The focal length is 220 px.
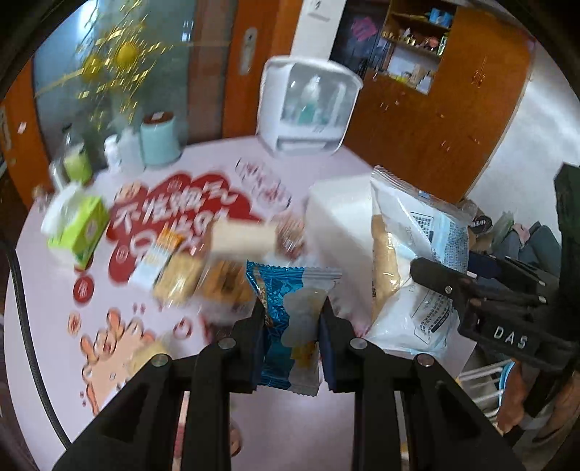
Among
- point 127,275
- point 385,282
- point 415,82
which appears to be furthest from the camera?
point 415,82

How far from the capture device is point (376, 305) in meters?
0.144

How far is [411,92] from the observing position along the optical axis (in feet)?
4.471

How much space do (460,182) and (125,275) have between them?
201.8cm

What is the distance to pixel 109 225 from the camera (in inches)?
14.33

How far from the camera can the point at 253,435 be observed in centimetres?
21.1

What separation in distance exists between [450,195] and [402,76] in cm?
118.0

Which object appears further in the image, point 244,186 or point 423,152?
point 423,152

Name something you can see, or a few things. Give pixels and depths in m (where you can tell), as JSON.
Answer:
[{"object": "white clear-lidded box", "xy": [308, 108]}, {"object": "small blue snack packet", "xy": [290, 322], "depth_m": 0.101}, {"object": "green tissue box", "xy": [78, 232]}, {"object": "mint canister", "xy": [159, 139], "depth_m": 0.451}, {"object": "pink table", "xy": [47, 296]}]

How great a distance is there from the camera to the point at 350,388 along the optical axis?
0.214 ft

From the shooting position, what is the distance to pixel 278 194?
20.30 inches

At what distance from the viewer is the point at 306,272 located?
0.116 m

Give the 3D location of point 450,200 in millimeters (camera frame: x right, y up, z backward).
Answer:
(1341, 374, -1471)

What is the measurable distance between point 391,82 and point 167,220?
2.147 meters

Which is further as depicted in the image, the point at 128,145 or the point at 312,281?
the point at 128,145

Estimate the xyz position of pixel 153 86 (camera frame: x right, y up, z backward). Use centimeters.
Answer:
(-37.9, 44.7, -41.9)

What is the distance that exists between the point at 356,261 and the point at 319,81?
52.2 centimetres

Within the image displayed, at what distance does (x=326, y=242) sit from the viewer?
1.380ft
